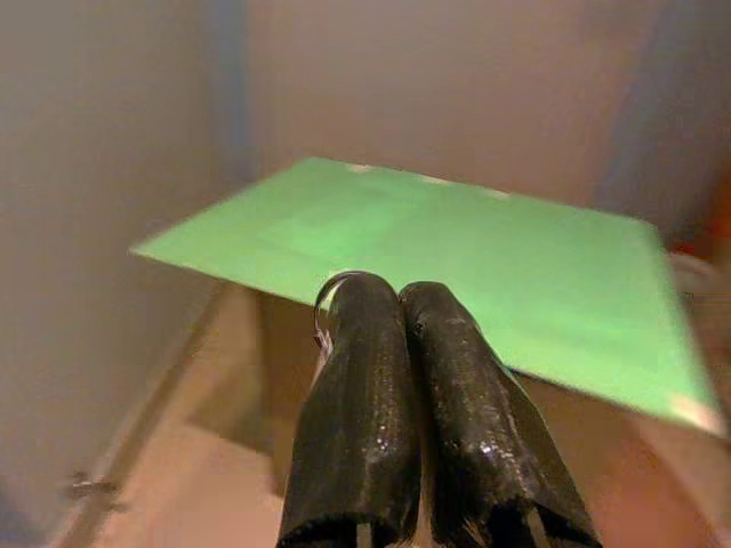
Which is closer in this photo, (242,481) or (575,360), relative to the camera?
(575,360)

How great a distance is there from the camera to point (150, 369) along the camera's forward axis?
3.133 ft

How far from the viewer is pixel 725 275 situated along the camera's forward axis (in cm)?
94.7

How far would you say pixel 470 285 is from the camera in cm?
48.0

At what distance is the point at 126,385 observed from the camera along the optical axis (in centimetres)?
88.6

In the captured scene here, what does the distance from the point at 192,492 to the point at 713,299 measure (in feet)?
3.500

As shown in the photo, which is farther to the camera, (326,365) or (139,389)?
(139,389)

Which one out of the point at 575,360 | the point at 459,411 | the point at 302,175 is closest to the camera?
the point at 459,411

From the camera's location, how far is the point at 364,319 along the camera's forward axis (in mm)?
76

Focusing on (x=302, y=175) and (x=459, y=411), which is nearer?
(x=459, y=411)

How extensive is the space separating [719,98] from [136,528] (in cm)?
136.1

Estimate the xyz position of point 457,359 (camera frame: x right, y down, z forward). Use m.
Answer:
(0.013, 0.013, 0.067)

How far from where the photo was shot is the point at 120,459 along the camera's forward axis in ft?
2.733

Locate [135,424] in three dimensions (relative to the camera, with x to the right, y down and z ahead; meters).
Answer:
(-0.442, 0.301, 0.885)

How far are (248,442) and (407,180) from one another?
567 mm

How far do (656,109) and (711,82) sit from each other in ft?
0.329

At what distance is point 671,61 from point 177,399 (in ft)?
3.990

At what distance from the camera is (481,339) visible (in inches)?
2.86

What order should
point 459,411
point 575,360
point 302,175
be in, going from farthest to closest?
point 302,175, point 575,360, point 459,411

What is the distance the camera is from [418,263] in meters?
0.508

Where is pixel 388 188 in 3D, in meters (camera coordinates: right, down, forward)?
(0.039, -0.129, 0.754)

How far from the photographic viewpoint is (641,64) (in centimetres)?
93.9

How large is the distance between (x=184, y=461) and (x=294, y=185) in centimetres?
53.7
